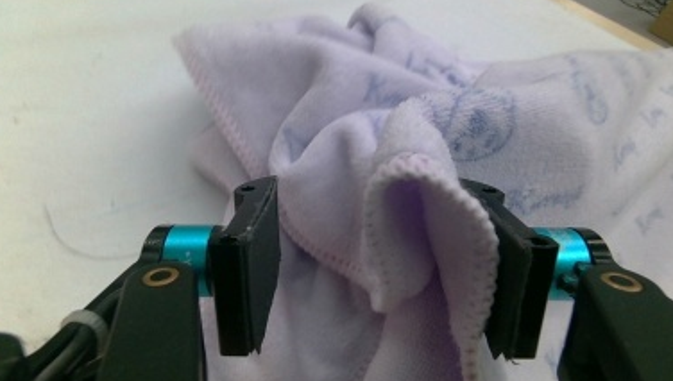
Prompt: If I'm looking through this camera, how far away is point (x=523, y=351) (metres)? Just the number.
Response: 0.075

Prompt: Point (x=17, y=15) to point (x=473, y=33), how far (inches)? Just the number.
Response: 12.8

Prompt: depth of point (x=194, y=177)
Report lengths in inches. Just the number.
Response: 6.8

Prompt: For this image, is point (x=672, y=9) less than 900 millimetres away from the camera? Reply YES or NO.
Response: NO

